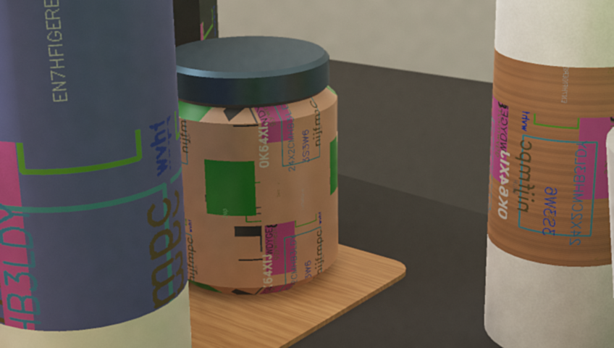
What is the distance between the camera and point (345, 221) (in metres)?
0.57

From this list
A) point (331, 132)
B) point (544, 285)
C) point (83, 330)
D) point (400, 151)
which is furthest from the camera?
point (400, 151)

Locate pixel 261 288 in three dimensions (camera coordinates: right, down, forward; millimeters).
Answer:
(-19, 48, 479)

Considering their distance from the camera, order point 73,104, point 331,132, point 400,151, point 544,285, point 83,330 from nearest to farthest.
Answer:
point 73,104, point 83,330, point 544,285, point 331,132, point 400,151

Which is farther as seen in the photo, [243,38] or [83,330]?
[243,38]

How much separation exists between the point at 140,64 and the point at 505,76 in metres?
0.14

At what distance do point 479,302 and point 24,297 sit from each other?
20.1 centimetres

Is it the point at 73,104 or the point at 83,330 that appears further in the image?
the point at 83,330

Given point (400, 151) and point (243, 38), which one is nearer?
point (243, 38)

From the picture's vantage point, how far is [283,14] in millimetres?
3955

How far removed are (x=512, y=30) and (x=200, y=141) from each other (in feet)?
0.44

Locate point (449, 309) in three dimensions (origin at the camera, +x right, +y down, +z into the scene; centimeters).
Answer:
(6.0, 5.7, 47.4)

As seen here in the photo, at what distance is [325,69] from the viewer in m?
0.47

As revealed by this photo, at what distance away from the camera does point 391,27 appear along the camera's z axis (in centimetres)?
371.6

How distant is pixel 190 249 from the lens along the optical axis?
48.2cm

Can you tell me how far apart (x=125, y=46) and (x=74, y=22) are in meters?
0.02

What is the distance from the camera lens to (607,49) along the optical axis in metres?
0.39

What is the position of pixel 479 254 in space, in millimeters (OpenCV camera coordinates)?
(81, 37, 529)

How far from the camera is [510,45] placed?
405 mm

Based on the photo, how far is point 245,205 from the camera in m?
0.47

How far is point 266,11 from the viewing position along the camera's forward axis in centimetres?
399.3
